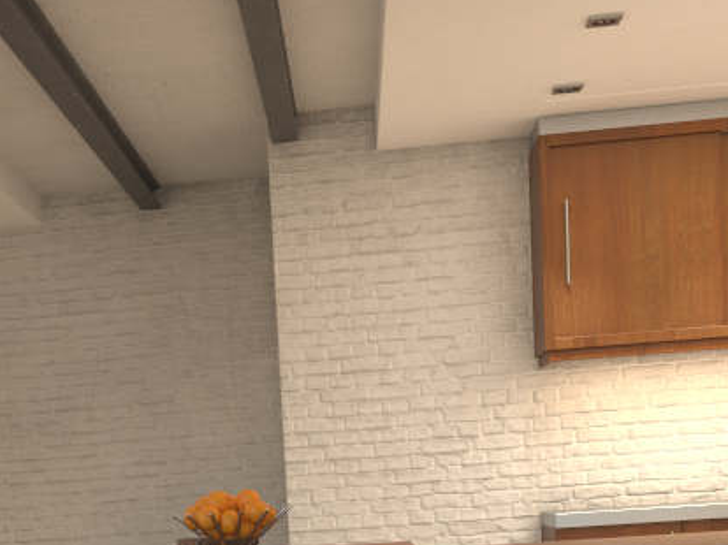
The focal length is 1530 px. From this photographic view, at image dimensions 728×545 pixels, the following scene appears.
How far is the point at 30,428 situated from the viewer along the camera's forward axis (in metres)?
9.84

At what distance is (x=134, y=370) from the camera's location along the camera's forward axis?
9.89m

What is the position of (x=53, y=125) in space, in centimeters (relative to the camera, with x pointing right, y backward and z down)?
(-160, -826, -74)

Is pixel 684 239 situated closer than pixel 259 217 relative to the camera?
Yes

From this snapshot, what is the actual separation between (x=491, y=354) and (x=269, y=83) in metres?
1.96

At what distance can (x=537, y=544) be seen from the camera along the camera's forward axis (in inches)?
184

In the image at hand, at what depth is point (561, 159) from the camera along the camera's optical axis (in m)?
8.03

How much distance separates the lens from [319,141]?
8.48 metres

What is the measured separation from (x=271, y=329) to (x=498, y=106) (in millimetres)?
2683

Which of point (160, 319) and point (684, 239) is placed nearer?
point (684, 239)

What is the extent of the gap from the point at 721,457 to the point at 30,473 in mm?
4265

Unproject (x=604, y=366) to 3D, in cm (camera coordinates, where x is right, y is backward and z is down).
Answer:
(124, -833, 50)

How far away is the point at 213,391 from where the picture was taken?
9868mm

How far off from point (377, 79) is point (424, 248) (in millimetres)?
1063

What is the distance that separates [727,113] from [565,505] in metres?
2.00

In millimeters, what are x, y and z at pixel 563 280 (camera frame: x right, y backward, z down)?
(965, -7965, 60)

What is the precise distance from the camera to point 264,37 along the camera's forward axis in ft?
21.6

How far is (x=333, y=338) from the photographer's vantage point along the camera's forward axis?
835 centimetres

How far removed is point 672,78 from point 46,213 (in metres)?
4.17

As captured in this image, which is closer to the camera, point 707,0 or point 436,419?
point 707,0

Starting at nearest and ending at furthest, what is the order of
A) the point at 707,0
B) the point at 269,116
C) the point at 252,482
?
the point at 707,0 → the point at 269,116 → the point at 252,482

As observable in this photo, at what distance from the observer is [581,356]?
790 cm

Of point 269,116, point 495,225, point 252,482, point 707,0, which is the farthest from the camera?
point 252,482
